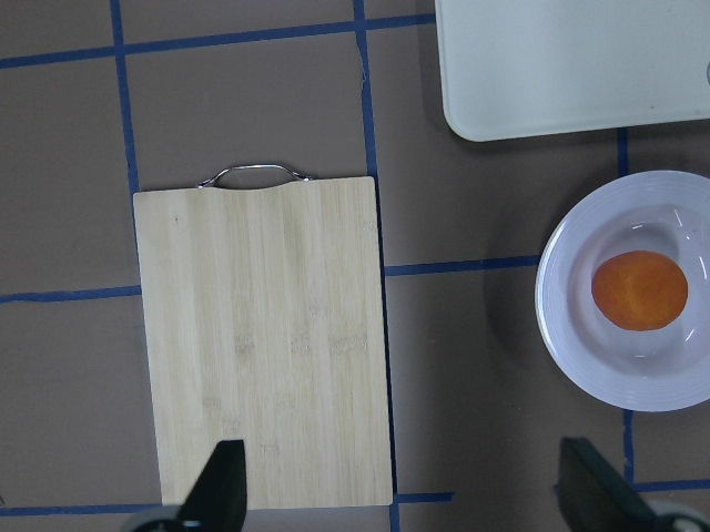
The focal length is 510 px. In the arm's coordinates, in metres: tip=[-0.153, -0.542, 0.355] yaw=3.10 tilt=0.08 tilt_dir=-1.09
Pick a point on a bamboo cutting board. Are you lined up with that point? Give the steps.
Bamboo cutting board: at (260, 279)
Spot straight below the gripper: (388, 309)
Gap right in the image ~ -0.129 m
Gap up in the image ~ 0.034 m
Image right, in the arm's axes = (cos(yaw), sin(yaw)) = (cos(3.10), sin(3.10)) = (-0.999, 0.042)
Image up, in the arm's axes = (-sin(yaw), cos(yaw)) = (-0.042, -0.999)
Move = gap right * image right + gap up * image up = -0.129 * (-0.999, 0.042) + 0.034 * (-0.042, -0.999) = (0.127, -0.039) m
Goal = tip + move = (-0.153, -0.542) + (0.127, -0.039) = (-0.026, -0.581) m
Length of the move = sqrt(0.127**2 + (-0.039)**2) = 0.133 m
Lined up (within 0.02 m)? 0.133 >= 0.02, so no
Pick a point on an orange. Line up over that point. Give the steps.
Orange: at (639, 287)
Spot straight below the gripper: (388, 309)
Gap right in the image ~ 0.218 m
Gap up in the image ~ 0.024 m
Image right, in the arm's axes = (cos(yaw), sin(yaw)) = (cos(3.10), sin(3.10)) = (-0.999, 0.042)
Image up, in the arm's axes = (-sin(yaw), cos(yaw)) = (-0.042, -0.999)
Move = gap right * image right + gap up * image up = 0.218 * (-0.999, 0.042) + 0.024 * (-0.042, -0.999) = (-0.219, -0.015) m
Goal = tip + move = (-0.153, -0.542) + (-0.219, -0.015) = (-0.372, -0.557) m
Length of the move = sqrt((-0.219)**2 + (-0.015)**2) = 0.220 m
Lined up to begin with (within 0.02 m)? 0.220 >= 0.02, so no
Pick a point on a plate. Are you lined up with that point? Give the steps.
Plate: at (651, 211)
Spot straight below the gripper: (388, 309)
Gap right in the image ~ 0.245 m
Gap up in the image ~ 0.093 m
Image right, in the arm's axes = (cos(yaw), sin(yaw)) = (cos(3.10), sin(3.10)) = (-0.999, 0.042)
Image up, in the arm's axes = (-sin(yaw), cos(yaw)) = (-0.042, -0.999)
Move = gap right * image right + gap up * image up = 0.245 * (-0.999, 0.042) + 0.093 * (-0.042, -0.999) = (-0.249, -0.083) m
Goal = tip + move = (-0.153, -0.542) + (-0.249, -0.083) = (-0.402, -0.625) m
Length of the move = sqrt((-0.249)**2 + (-0.083)**2) = 0.262 m
Lined up (within 0.02 m)? 0.262 >= 0.02, so no
